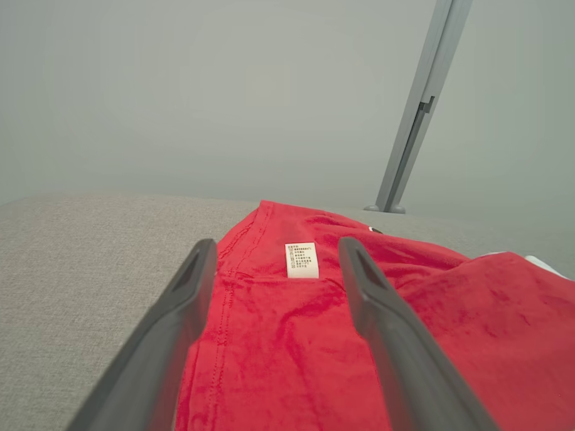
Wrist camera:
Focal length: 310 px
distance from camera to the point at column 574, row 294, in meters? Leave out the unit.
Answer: 0.22
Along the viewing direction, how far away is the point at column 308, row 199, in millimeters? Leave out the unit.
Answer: 745
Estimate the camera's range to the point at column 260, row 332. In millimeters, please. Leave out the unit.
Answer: 213
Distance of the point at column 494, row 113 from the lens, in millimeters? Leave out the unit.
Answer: 679
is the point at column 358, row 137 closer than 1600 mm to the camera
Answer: Yes.
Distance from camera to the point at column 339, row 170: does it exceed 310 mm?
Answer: Yes.
